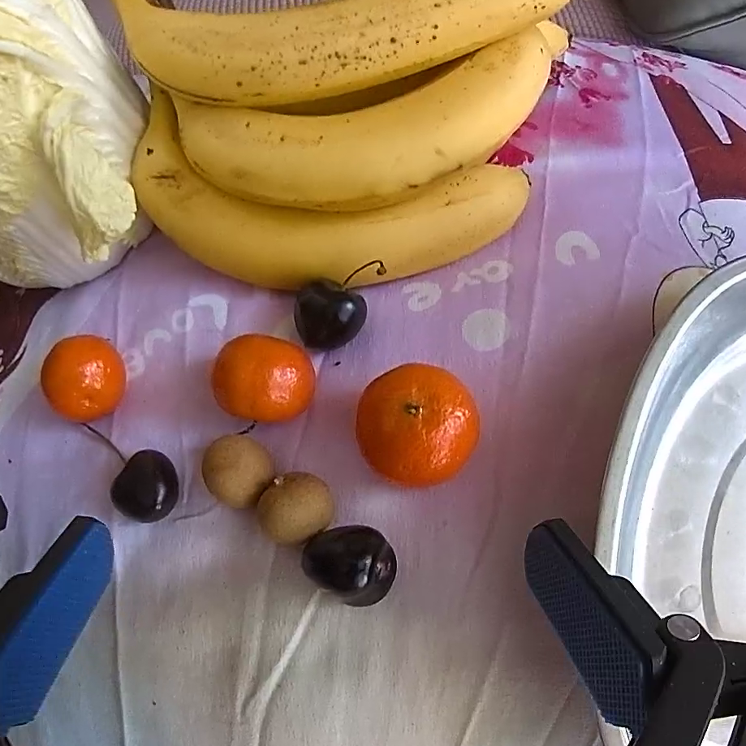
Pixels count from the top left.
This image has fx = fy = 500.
the tangerine seen at 416,416 broader than 10 centimeters
True or false?

False

